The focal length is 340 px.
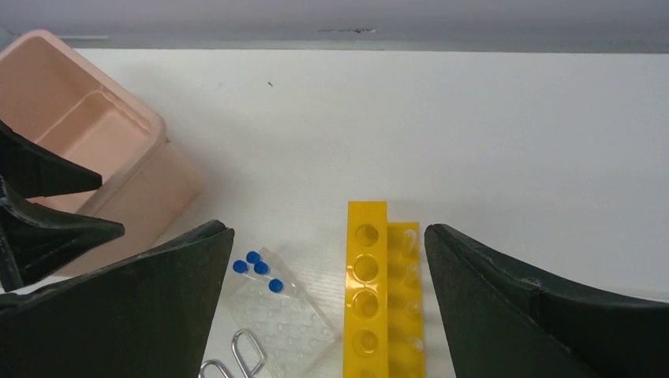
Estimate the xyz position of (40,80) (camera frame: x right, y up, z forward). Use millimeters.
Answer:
(-401, 147, 464)

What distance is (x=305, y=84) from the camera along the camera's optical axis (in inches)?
20.49

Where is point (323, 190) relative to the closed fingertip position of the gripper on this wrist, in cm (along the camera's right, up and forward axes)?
(-0.8, 1.5, 30.0)

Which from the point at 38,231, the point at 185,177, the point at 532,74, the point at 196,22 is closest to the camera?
the point at 38,231

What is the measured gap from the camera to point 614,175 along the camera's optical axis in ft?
1.320

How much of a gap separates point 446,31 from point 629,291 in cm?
40.9

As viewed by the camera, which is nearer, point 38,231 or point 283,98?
point 38,231

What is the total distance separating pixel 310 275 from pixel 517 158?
29.7cm

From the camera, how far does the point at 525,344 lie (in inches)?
2.92

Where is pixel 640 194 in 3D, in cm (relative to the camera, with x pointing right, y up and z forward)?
(35.8, -0.8, 39.0)

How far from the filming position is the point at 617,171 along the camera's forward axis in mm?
403

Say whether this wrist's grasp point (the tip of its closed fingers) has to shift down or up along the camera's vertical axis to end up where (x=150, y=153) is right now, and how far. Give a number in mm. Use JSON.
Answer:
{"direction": "up", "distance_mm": 52}

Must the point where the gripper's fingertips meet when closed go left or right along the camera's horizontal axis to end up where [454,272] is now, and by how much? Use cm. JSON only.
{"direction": "right", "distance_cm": 4.4}

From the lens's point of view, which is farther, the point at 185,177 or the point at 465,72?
the point at 465,72

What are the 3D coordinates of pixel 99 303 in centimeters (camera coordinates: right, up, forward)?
(-4.6, -2.3, 6.7)

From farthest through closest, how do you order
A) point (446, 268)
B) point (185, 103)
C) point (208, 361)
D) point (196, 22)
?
point (196, 22) > point (185, 103) > point (208, 361) > point (446, 268)

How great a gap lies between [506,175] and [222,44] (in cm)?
49.2

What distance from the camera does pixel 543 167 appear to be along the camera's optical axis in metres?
0.418

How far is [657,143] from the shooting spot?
409mm

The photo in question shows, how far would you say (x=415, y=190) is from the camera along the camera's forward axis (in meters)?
0.431

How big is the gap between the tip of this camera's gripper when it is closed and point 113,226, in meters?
0.230

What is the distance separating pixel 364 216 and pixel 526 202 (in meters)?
0.214

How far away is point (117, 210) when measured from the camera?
13.43 inches

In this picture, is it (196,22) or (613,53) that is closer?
(613,53)

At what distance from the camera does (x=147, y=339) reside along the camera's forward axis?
0.084m

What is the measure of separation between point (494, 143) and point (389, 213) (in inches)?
6.52

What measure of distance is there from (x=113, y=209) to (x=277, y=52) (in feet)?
1.150
